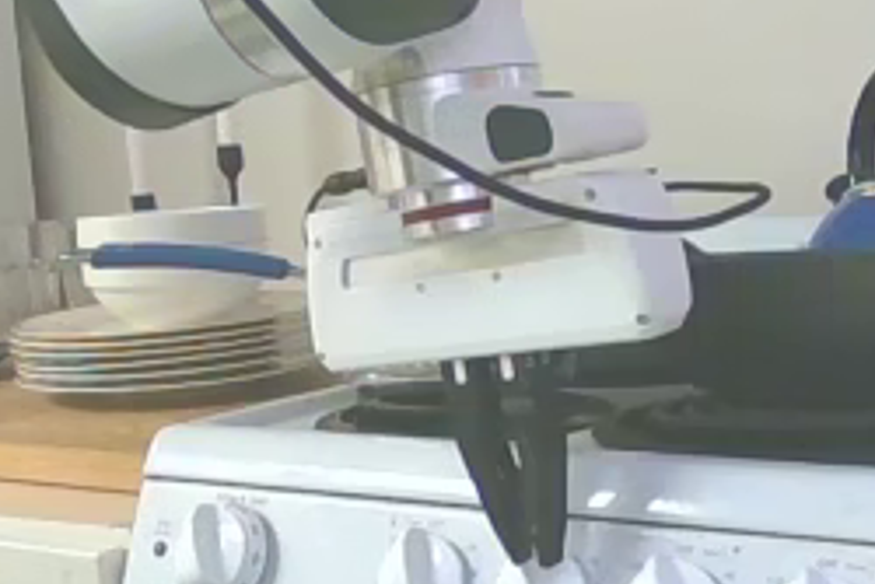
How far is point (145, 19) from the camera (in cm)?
53.9
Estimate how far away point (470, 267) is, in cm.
62.1
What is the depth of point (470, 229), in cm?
61.7
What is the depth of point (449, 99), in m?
0.591
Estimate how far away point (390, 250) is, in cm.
64.9
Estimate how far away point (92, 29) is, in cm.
55.2
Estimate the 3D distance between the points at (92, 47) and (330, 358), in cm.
19.1
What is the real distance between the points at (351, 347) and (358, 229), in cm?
5.8
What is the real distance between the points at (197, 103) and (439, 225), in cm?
11.3
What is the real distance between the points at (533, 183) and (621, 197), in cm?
3.9
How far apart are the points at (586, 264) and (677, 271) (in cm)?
3.9
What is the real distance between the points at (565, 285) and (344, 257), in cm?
13.0
